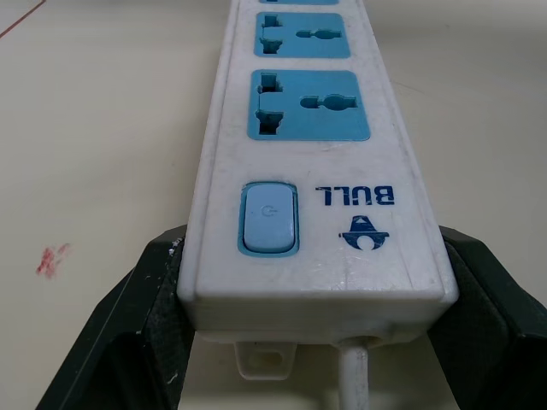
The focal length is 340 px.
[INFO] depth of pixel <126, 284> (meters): 0.065
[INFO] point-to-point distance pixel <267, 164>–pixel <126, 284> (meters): 0.042
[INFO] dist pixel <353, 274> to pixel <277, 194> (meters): 0.025
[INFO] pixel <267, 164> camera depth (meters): 0.084
